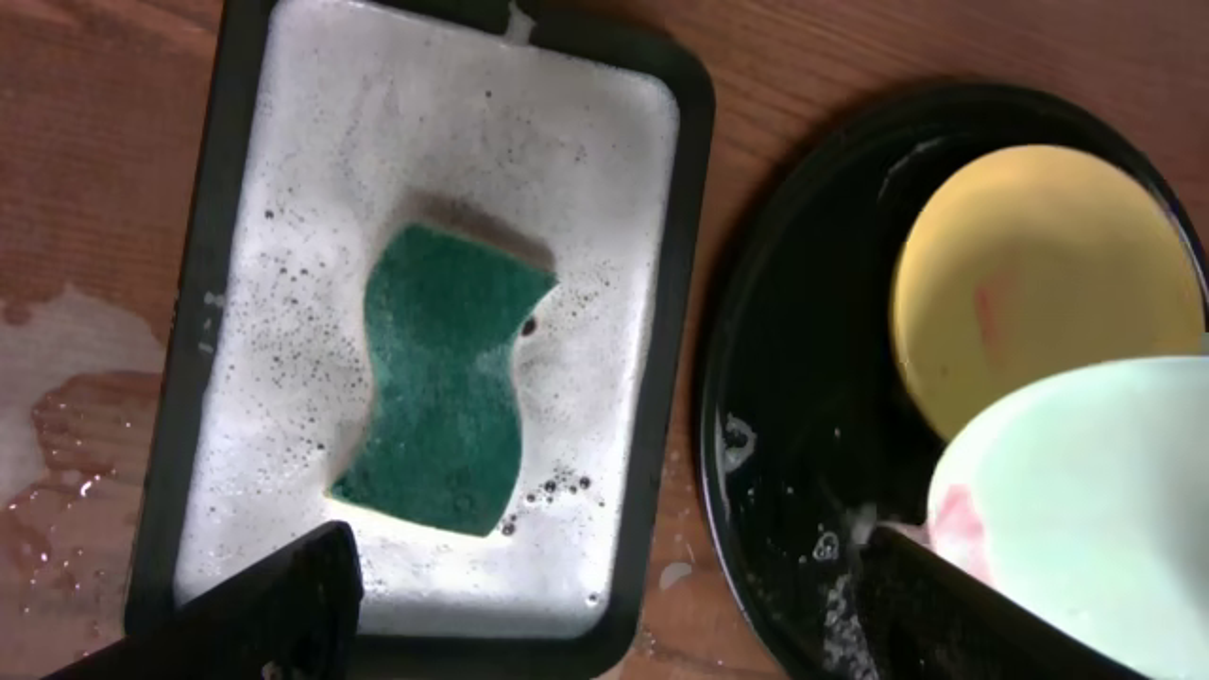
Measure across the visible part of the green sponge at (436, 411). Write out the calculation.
Real span ≈ 11.5 cm
Edge pixels: (415, 522), (469, 240)
Span in pixels = sqrt((469 - 415)^2 + (522 - 240)^2) = 287 px
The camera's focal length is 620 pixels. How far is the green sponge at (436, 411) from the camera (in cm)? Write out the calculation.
Distance = focal length * real span / span in pixels = 620 * 11.5 / 287 = 24.8 cm
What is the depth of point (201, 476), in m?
0.236
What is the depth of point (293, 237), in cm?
24.4
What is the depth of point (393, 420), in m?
0.240
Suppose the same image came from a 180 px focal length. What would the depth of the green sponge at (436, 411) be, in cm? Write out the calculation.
Distance = focal length * real span / span in pixels = 180 * 11.5 / 287 = 7.2 cm
